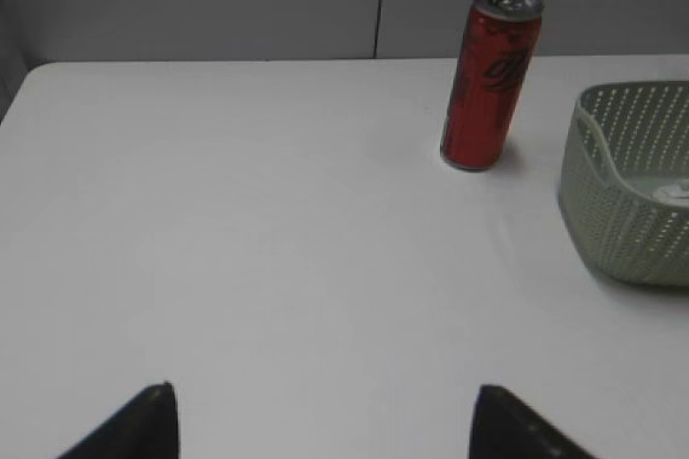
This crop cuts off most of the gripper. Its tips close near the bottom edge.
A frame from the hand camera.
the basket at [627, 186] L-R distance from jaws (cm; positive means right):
21.1
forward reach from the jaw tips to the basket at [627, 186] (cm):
30.2
